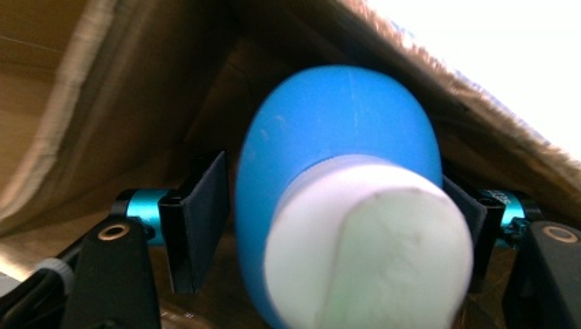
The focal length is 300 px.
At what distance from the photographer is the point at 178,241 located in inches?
3.12

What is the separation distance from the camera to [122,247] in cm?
6.4

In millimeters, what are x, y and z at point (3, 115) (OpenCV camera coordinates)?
(-119, -20, 122)

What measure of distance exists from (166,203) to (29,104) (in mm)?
119

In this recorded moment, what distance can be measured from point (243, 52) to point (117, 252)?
0.18 m

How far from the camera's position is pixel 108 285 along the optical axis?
0.06 m

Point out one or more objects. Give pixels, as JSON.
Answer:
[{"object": "blue bottle", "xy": [336, 152]}, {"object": "white cap", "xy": [370, 252]}]

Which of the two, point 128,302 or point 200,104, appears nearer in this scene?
point 128,302

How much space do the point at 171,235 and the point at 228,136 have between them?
6.06 inches

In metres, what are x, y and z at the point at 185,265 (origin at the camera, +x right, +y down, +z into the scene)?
(-0.029, 0.027, 0.081)

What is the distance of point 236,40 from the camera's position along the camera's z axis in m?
0.21

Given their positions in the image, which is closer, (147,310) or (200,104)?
(147,310)

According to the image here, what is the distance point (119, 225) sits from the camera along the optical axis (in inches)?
2.79

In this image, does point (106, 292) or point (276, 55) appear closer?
point (106, 292)

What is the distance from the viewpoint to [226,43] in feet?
0.64

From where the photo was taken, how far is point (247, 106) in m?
0.22

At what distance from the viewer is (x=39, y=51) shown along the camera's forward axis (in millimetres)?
183
